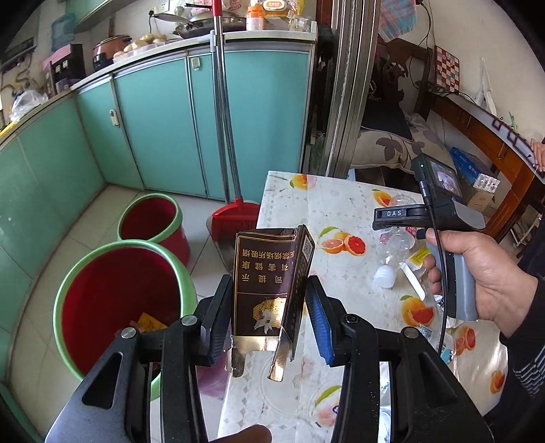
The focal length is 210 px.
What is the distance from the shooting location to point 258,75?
54.7cm

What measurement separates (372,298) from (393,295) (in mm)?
39

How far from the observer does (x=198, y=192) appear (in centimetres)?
99.6

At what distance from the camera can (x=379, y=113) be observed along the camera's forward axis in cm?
71.3

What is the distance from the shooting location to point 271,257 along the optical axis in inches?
4.32

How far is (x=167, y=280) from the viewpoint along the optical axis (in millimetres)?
339

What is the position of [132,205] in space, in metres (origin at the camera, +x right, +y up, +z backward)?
(-0.507, 0.068, -0.660)

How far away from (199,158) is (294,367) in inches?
33.54

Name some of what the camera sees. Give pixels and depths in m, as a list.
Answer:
- table [341,201]: 0.394 m
- teal cabinets [153,130]: 0.764 m

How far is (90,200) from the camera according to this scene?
1.016m

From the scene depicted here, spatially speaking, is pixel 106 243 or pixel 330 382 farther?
pixel 106 243

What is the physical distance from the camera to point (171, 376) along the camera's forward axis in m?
0.046

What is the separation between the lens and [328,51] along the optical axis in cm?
63.6

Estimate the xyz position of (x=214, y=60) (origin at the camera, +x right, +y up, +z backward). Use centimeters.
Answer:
(-14.7, 44.4, -42.8)

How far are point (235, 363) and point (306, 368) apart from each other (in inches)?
6.13

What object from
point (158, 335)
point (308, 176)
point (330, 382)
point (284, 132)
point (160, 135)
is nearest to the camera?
point (158, 335)

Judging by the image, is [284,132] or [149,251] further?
[284,132]

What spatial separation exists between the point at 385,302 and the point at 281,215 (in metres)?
0.227
